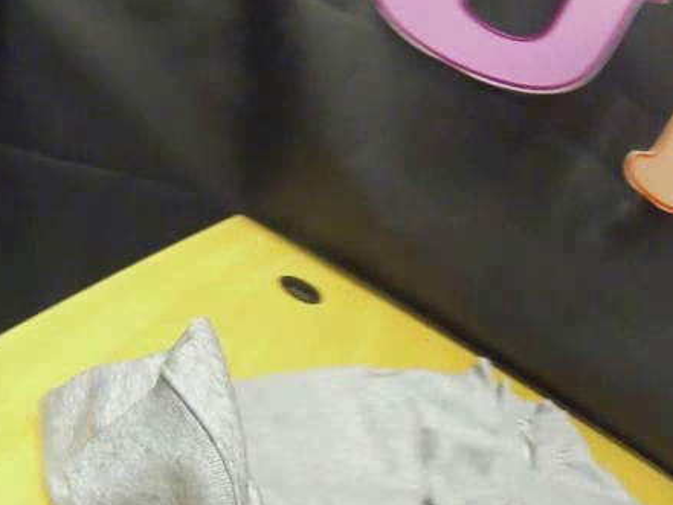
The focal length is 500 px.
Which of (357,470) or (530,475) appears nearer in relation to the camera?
(357,470)

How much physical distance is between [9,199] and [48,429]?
46.8 cm

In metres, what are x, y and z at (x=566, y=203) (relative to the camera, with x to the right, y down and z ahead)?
(0.279, -0.077, 0.544)

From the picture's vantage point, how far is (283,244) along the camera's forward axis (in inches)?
24.87

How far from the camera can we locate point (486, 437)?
0.404m

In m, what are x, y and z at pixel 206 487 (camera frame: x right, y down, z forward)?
(-0.036, 0.078, 0.123)

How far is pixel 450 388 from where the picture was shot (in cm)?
45.8

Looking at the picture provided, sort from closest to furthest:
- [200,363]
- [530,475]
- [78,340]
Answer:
[200,363] → [78,340] → [530,475]

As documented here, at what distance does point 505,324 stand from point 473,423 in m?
0.218

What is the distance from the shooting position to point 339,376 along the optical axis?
0.391 meters

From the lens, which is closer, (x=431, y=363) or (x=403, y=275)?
(x=431, y=363)

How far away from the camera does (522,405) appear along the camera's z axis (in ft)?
1.719

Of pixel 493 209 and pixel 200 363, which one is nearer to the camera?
pixel 200 363

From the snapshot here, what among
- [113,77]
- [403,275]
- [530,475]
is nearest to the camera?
[530,475]

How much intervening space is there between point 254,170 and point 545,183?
0.356 metres

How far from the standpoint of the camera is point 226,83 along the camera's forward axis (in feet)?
1.809

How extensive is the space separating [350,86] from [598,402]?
570 millimetres

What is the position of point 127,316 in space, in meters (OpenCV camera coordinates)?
(-0.160, 0.053, 0.347)

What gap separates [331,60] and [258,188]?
8.23 inches

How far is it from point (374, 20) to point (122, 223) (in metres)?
0.427

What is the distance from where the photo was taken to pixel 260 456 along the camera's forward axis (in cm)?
27.7

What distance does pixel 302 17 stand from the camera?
52.1 cm

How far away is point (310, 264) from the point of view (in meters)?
0.611
